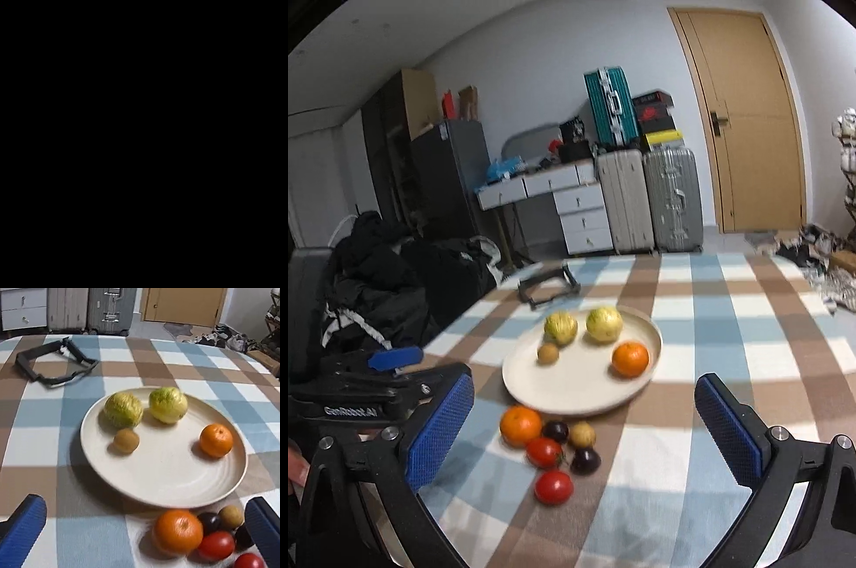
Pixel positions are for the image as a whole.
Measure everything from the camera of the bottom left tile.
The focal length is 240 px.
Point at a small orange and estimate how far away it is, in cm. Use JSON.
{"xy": [216, 441], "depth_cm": 27.4}
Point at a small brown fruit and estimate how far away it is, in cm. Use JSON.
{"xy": [126, 441], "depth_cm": 25.8}
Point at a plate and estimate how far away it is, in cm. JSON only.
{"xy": [175, 483], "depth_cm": 25.1}
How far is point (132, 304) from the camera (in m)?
1.623
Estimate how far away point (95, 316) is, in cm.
160.1
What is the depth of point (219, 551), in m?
0.176
